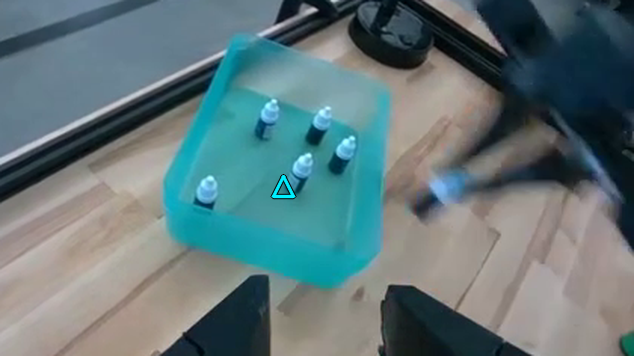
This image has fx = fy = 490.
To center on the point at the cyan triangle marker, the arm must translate left.
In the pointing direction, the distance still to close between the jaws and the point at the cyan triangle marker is 34.4 cm.
